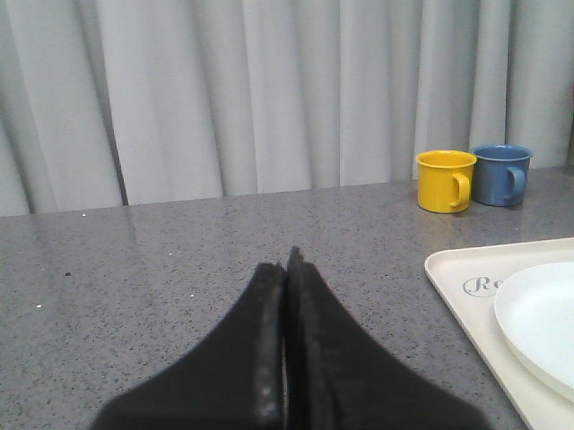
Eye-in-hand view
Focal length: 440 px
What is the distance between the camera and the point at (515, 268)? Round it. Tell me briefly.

45 centimeters.

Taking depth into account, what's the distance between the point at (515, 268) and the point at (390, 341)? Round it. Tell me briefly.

approx 18 centimeters

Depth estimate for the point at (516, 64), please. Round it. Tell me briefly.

The depth is 70 centimeters.

